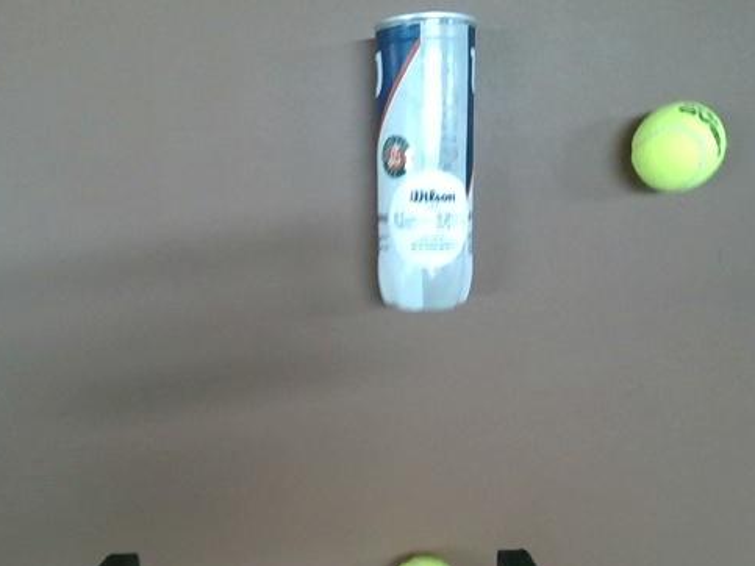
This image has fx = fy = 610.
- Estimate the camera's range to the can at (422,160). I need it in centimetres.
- 44.0 centimetres.
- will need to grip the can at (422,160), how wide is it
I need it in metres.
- My estimate is 0.071 metres.
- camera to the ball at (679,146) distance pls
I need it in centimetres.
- It's 45.2 centimetres away.
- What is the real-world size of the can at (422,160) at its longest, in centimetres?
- It measures roughly 21.1 centimetres.
